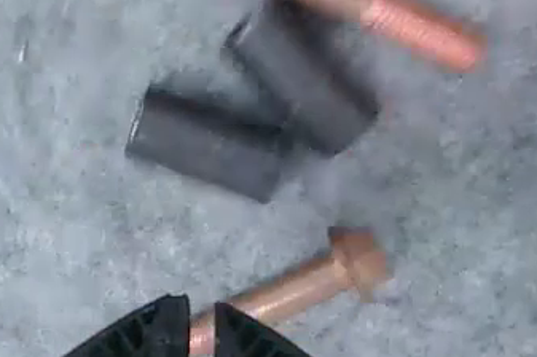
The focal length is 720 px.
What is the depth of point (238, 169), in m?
0.16
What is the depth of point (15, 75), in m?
0.16
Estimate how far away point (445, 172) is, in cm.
17.6
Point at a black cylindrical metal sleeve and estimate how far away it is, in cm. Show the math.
Location: (185, 136)
Opposite edges: (136, 119), (281, 169)
Size in pixels = sqrt((281 - 136)^2 + (169 - 119)^2) = 153 px
Physical size ≈ 3.3 cm
Distance from the camera = focal length * physical size / size in pixels = 720 * 3.3 / 153 = 15.5 cm
